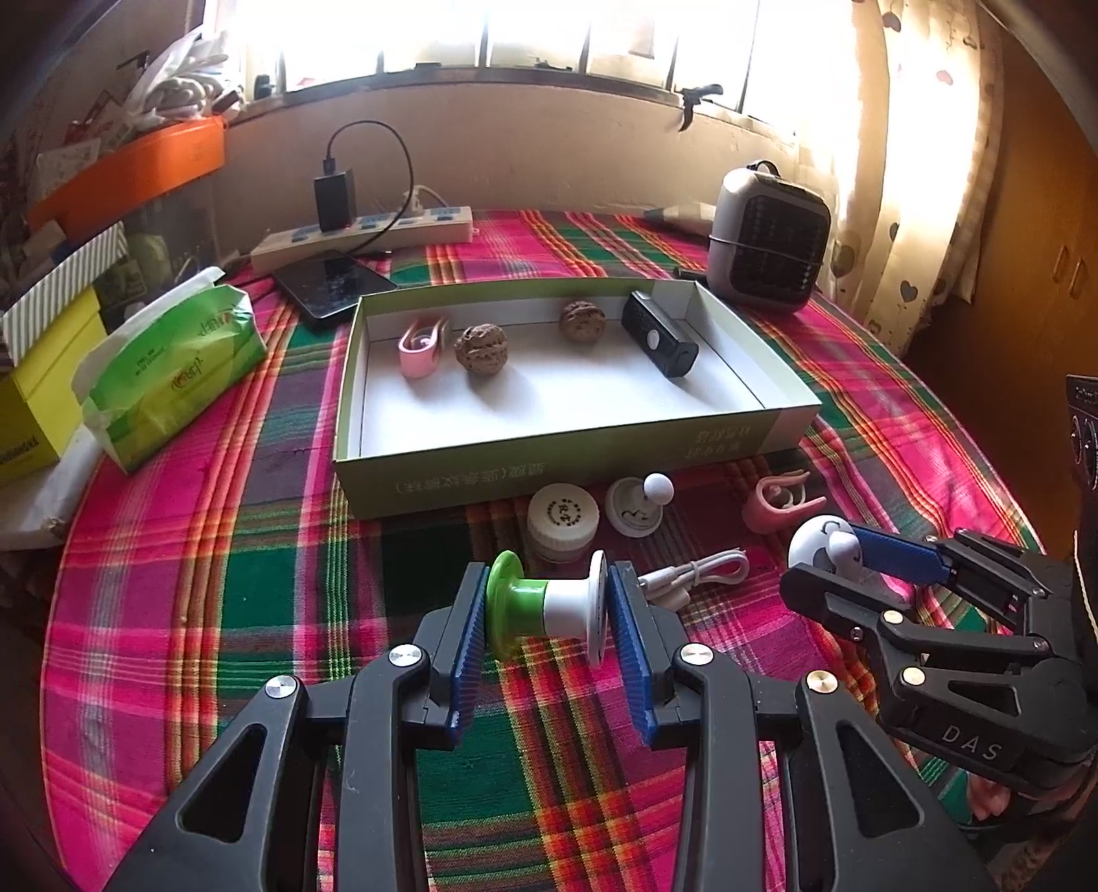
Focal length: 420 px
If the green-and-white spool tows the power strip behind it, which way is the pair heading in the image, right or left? Right
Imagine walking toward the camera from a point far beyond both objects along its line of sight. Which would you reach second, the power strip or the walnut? The walnut
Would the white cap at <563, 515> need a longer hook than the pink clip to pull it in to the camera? No
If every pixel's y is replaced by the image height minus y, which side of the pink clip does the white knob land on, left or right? Right
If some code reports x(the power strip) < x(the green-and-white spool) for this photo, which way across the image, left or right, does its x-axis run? Right
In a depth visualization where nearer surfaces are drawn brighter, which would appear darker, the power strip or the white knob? The power strip
